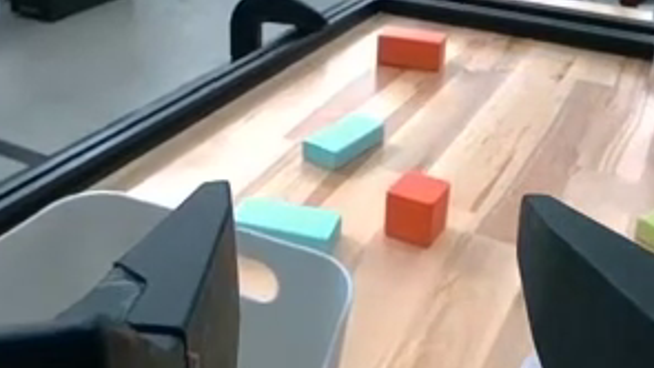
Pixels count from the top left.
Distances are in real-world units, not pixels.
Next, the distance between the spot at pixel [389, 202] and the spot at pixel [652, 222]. ~6.2 inches
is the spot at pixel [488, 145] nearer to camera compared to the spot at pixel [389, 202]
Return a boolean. false
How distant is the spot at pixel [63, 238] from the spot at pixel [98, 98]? ~93.2 inches
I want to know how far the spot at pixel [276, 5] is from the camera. ~27.7 inches
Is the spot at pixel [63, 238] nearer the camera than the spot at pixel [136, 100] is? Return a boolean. true
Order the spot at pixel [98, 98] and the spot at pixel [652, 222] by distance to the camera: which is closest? the spot at pixel [652, 222]
